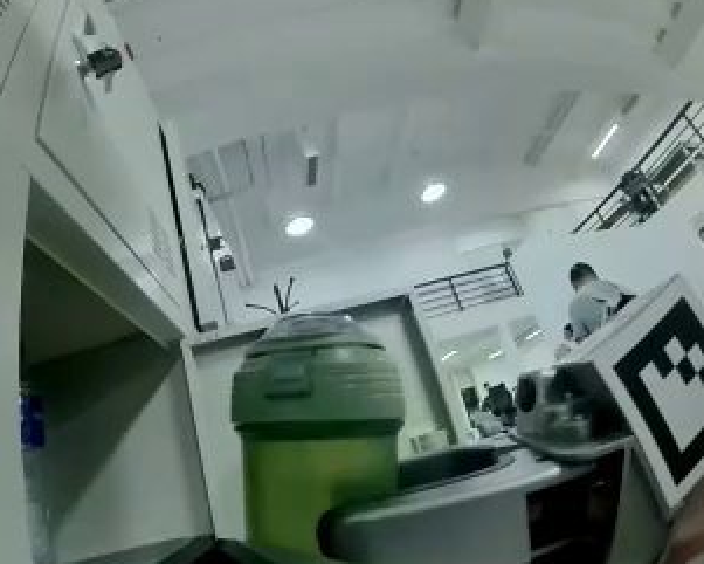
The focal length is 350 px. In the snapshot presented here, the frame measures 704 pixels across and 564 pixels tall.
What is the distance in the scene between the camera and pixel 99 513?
247 millimetres

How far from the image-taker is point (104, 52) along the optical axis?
0.218 meters

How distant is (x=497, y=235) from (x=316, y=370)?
7108 mm

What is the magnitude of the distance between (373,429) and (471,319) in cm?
660.7

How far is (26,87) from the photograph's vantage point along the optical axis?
0.132 m

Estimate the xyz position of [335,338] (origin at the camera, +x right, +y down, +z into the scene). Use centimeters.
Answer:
(-0.7, 2.4, 15.6)

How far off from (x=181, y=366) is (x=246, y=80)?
159.6cm

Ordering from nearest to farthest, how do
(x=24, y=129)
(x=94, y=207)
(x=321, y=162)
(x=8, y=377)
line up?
(x=8, y=377) → (x=24, y=129) → (x=94, y=207) → (x=321, y=162)

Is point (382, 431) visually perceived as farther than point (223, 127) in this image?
No

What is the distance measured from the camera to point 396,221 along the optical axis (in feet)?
18.857

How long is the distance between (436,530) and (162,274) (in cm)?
31.0

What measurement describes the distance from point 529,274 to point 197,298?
7.215 metres

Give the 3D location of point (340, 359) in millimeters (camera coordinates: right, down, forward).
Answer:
(-4, 32, 148)

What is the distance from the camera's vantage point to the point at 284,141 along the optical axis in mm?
4169

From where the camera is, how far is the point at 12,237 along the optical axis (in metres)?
0.096

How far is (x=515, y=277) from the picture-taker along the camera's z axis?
691.6cm

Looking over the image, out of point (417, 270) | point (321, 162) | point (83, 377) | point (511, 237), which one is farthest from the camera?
point (511, 237)

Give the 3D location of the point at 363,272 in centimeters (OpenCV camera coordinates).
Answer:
(18.6, -14.9, 585.6)

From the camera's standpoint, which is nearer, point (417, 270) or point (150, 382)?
point (150, 382)

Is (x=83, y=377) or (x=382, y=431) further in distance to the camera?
(x=83, y=377)

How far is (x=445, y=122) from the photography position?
15.150 ft

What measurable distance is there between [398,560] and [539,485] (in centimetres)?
5.5

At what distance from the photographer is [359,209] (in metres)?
5.508
